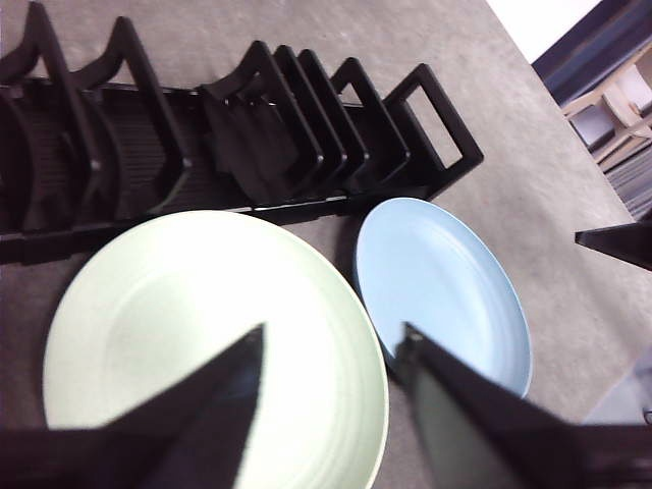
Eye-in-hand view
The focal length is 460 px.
distance from camera to the surface at (545,261) = 22.9 in
Euclidean the surface at (545,261)–the surface at (431,363) = 21.2 in
depth at the surface at (399,364) = 13.9 in
more remote of the surface at (349,406) and the surface at (255,123) = the surface at (255,123)
shallower of the surface at (580,321) and the surface at (431,363) = the surface at (431,363)
depth reading for the surface at (433,66) = 26.6 in
the surface at (580,321) to the surface at (349,406) straight line = 15.0 in
